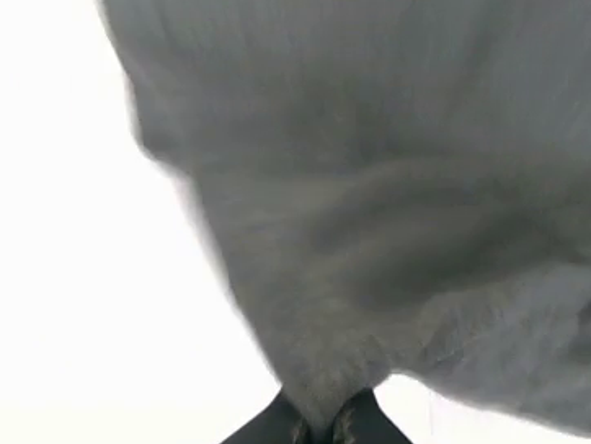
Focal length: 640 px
[request] In this picture, how far from the camera is pixel (266, 72)? Report lengths in mm.
[reply] around 229 mm
[request] Is the distance from the camera to pixel (126, 115) greater than the distance to pixel (279, 56)?
[reply] yes
[request] Checking: how far is pixel (266, 72) from pixel (126, 115)? Report lengths in mm.
[reply] around 71 mm
[request] Could you figure out which of pixel (408, 412) and pixel (377, 146) is farther away?
[reply] pixel (408, 412)
[request] What's the camera's distance to pixel (252, 152)? Report lengths in mm.
[reply] around 237 mm
[request] What's the distance between pixel (408, 412) and pixel (377, 146)? Report lengths in mm.
[reply] around 144 mm
[request] What's the camera's distance to pixel (0, 384)? Report lengths in mm.
[reply] around 304 mm
